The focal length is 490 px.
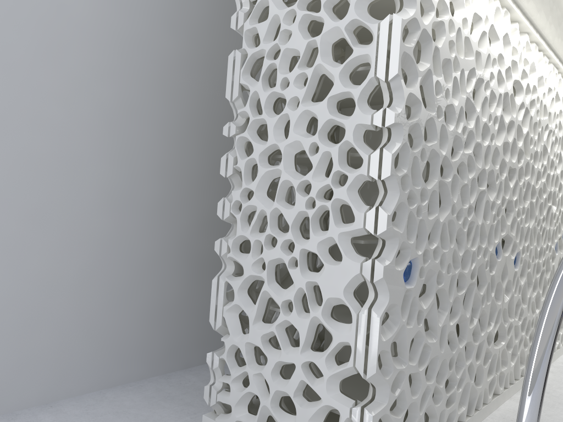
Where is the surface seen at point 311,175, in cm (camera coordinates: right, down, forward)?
(17, -20, 274)

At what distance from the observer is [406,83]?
102 inches

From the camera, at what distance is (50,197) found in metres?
3.41

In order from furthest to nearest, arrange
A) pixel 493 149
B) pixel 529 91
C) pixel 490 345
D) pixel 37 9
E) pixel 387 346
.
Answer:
pixel 529 91 > pixel 490 345 > pixel 493 149 > pixel 37 9 > pixel 387 346

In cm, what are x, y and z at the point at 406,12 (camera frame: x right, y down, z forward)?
(64, -102, 251)

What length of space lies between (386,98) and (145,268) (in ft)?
8.15

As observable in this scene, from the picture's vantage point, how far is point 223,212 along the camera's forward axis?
10.8 ft

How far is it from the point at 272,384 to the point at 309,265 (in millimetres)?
741

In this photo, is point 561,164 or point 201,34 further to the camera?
point 561,164

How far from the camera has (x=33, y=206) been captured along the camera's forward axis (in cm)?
333

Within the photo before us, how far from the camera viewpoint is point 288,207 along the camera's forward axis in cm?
286

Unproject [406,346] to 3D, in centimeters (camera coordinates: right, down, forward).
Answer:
(68, 74, 267)

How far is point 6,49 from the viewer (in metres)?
3.14

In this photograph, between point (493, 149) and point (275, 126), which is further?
point (493, 149)

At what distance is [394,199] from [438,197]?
20.2 inches

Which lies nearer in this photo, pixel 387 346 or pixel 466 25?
pixel 387 346

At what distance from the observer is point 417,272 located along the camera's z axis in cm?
273

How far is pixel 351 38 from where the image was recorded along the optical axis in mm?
2628

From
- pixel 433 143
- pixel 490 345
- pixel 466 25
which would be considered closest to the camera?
pixel 433 143

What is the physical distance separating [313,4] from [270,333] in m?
1.99

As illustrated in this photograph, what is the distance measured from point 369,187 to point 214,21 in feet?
7.13

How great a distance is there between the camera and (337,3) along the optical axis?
2826 millimetres

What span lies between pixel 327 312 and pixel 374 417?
0.57m
